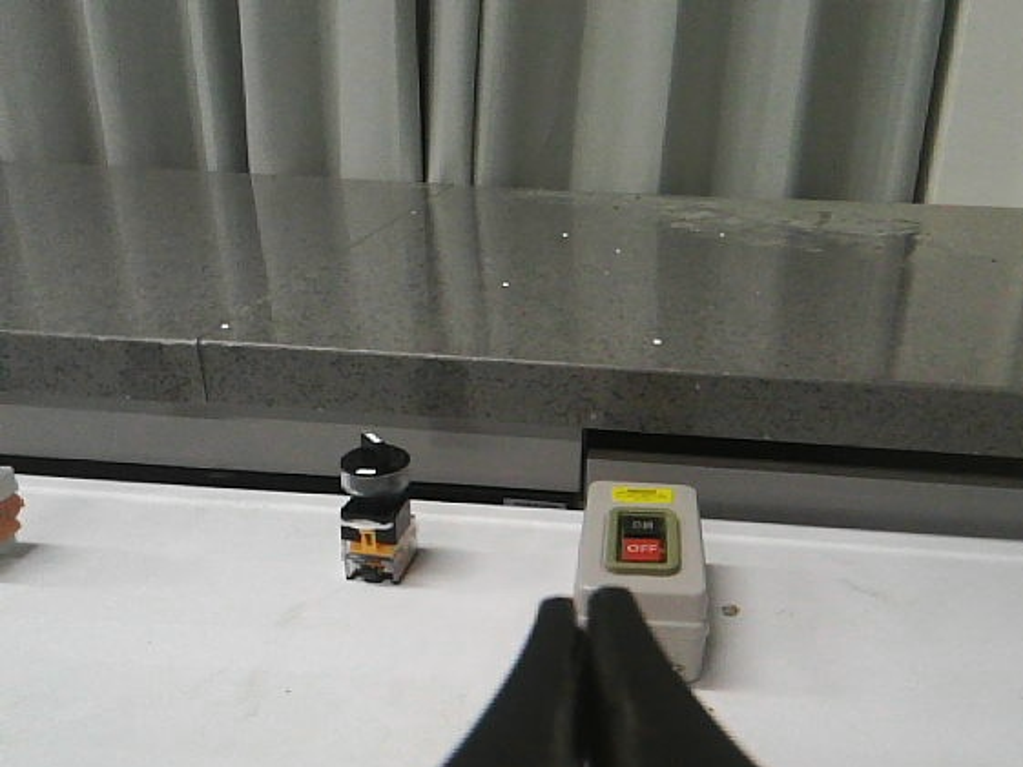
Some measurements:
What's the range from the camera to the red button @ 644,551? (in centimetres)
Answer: About 40.2 centimetres.
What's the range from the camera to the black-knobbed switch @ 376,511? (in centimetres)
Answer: About 44.5 centimetres.
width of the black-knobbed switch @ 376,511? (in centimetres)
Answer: About 3.3 centimetres.
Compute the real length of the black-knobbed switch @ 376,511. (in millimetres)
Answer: About 76 millimetres.
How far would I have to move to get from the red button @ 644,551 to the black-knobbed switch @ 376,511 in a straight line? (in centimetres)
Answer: About 13.7 centimetres.
